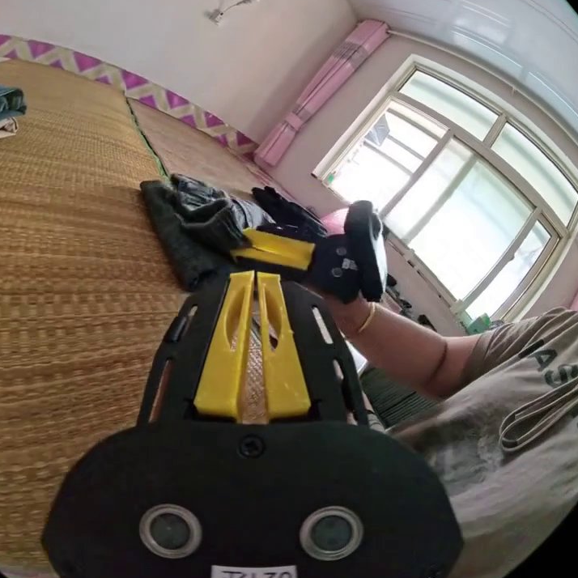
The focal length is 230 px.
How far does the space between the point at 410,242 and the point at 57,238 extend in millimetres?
2961

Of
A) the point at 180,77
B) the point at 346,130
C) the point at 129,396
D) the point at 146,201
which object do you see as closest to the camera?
the point at 129,396

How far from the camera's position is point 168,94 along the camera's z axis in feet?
5.814

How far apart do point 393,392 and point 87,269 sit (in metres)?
2.590

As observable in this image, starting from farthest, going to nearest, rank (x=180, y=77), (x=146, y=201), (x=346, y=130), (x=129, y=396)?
(x=346, y=130) → (x=180, y=77) → (x=146, y=201) → (x=129, y=396)

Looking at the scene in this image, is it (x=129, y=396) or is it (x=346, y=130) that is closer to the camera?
(x=129, y=396)

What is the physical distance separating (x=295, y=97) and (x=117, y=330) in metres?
3.977

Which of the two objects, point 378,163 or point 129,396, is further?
point 378,163

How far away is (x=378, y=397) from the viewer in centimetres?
222.6

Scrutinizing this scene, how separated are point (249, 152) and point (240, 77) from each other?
1224mm

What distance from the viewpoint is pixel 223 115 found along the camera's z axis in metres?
2.441

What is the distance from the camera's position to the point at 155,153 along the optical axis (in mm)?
766

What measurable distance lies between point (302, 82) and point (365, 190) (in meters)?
1.983

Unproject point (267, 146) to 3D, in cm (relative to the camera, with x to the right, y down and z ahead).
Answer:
(-26.3, -206.0, 288.7)

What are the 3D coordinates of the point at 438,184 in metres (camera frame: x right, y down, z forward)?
(1.869, -1.205, 2.297)

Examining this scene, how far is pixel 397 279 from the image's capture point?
8.042 ft

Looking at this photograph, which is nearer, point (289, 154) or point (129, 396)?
point (129, 396)

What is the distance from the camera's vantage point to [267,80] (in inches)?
91.55

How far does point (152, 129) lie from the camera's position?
41.41 inches

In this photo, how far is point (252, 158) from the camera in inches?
127.54

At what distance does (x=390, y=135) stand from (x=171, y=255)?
11.029 ft

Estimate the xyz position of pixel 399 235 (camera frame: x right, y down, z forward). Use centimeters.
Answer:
(136.0, -62.5, 257.6)

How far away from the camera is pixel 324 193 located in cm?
280.7
